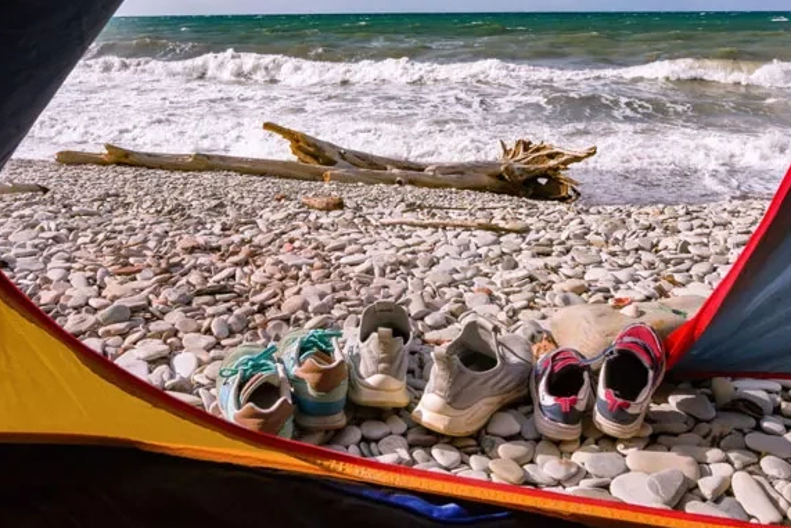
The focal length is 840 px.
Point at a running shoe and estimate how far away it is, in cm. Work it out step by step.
Pixel: (629, 380)
Edge pixels: (612, 435), (644, 324)
Span in the image = √((644 − 612)² + (435 − 324)²) = 116 px
Actual span ≈ 23.1 cm
Distance = focal length × actual span ÷ span in the image = 840 × 23.1 ÷ 116 = 167.3 cm
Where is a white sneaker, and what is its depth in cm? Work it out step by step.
Pixel: (473, 381)
Edge pixels: (424, 426), (520, 338)
Span in the image = √((520 − 424)² + (426 − 338)²) = 130 px
Actual span ≈ 26.2 cm
Distance = focal length × actual span ÷ span in the image = 840 × 26.2 ÷ 130 = 169.3 cm
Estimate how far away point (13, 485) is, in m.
1.381
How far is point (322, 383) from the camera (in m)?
1.671
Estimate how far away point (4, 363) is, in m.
1.352
